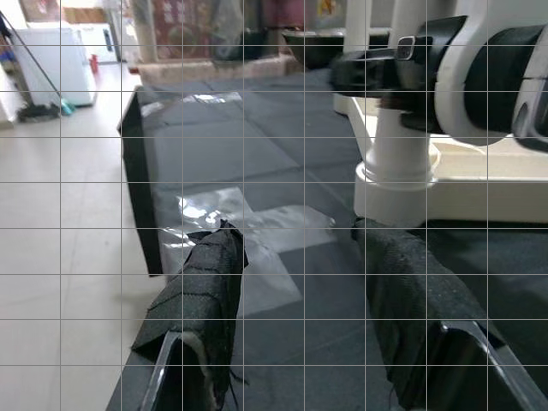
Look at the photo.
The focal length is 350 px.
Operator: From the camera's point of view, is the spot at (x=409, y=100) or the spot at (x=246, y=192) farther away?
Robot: The spot at (x=246, y=192).
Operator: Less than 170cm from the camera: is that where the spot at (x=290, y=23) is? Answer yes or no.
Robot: yes
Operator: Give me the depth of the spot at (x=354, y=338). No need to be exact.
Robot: Around 17cm.
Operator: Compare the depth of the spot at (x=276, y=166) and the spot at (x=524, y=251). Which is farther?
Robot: The spot at (x=276, y=166) is further away.
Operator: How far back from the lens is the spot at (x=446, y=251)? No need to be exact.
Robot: The spot at (x=446, y=251) sits about 23cm away.
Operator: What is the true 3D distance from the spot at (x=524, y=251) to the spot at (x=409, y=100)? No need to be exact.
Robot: Roughly 12cm.
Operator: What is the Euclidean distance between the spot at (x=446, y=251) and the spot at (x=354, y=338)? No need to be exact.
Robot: Roughly 10cm in a straight line.
